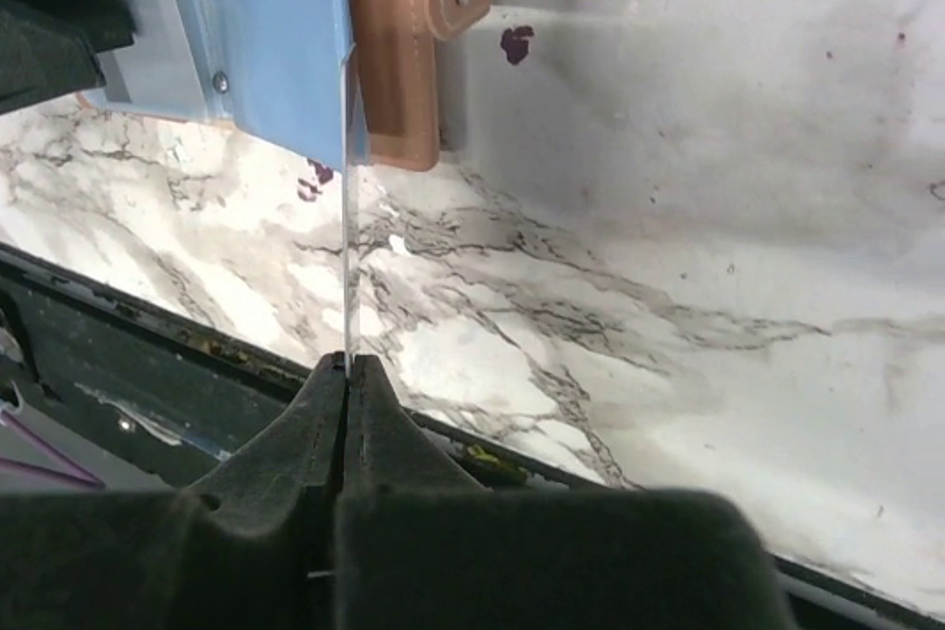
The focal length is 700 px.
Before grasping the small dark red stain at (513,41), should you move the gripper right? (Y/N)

Y.

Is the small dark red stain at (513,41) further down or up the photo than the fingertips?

Up.

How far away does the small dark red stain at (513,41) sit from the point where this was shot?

Roughly 0.164m.

